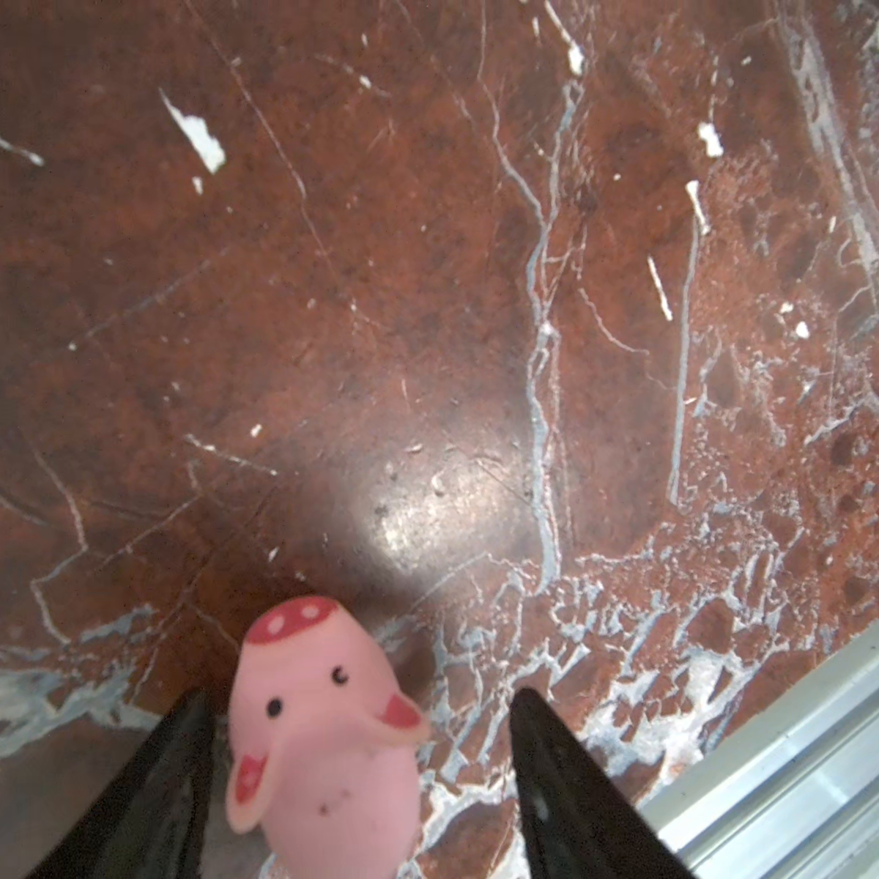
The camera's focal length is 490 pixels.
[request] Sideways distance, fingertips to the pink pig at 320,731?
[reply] 7 mm to the left
